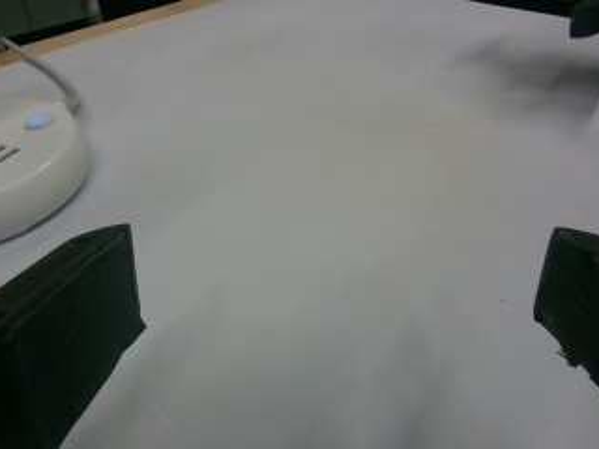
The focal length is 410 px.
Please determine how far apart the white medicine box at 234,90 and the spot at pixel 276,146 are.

not in the image

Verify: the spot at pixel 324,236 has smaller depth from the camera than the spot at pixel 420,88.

yes

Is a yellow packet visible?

no

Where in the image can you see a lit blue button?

38,118

